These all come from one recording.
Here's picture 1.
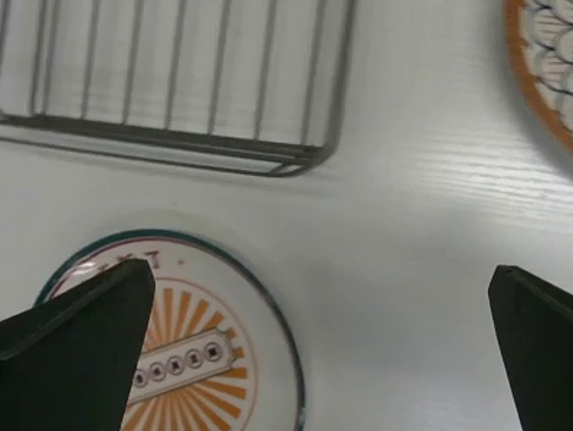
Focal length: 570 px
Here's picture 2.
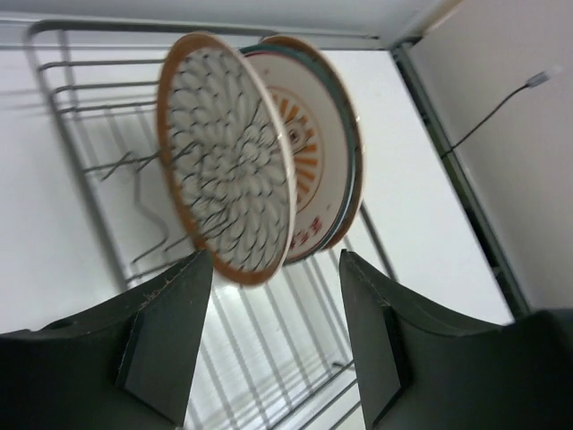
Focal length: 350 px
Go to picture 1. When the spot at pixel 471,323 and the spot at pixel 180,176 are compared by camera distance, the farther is the spot at pixel 180,176.
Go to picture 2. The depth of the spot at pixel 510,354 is 40 millimeters.
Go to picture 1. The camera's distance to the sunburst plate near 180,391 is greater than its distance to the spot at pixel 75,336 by 269 millimeters.
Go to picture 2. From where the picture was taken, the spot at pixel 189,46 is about 274 millimeters away.
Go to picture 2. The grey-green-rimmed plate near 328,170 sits 286 millimeters from the camera.
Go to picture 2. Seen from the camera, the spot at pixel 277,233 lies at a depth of 264 millimeters.
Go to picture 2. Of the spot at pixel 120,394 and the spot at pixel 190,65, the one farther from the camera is the spot at pixel 190,65.
